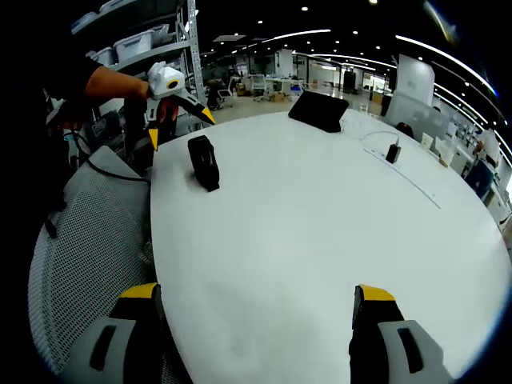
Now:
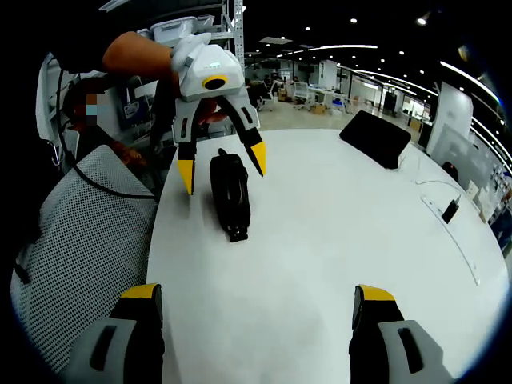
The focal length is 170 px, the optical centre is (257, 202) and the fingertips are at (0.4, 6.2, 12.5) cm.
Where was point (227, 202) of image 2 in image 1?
[202, 164]
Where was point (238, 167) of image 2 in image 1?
[205, 142]
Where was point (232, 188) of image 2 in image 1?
[204, 153]
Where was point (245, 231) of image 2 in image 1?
[217, 183]
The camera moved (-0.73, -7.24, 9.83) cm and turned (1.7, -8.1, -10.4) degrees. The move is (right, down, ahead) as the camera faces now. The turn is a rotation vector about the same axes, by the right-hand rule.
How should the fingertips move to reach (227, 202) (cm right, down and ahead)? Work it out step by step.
Match in image 1: (202, 164)
Lens distortion: too large to triangulate
Depth ≈ 21.4 cm
Right of the camera = (x - centre x) · depth / focal length = (227 - 257) · 21.4 / 170 = -3.8 cm
Down from the camera = (y - centre y) · depth / focal length = (202 - 202) · 21.4 / 170 = 0.0 cm
From the fingertips = (right, down, depth) - fingertips = (-3.8, 0.0, 21.4) - (0.4, 6.2, 12.5) = (-4.2, -6.2, 8.9) cm
Between the fingers? no
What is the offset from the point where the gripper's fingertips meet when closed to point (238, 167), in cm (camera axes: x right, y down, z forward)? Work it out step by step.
Match in image 1: (205, 142)
Lens distortion: too large to triangulate
Depth ≈ 21.9 cm
Right of the camera ≈ -2.6 cm
Down from the camera ≈ -4.7 cm
From the fingertips = (right, down, depth) - fingertips = (-2.6, -4.7, 21.9) - (0.4, 6.2, 12.5) = (-3.0, -10.9, 9.4) cm
Between the fingers? no
